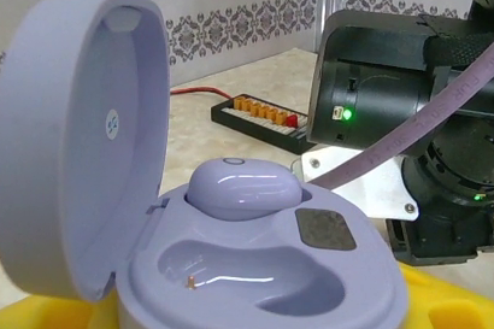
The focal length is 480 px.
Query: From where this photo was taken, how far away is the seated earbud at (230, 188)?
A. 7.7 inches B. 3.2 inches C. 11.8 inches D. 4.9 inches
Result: B
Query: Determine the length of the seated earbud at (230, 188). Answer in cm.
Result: 2.0 centimeters
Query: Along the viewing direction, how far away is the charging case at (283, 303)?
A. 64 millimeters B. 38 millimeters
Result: A
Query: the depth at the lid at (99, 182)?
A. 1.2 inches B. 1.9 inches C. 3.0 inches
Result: C
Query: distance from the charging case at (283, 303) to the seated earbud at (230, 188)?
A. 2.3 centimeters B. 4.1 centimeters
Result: A
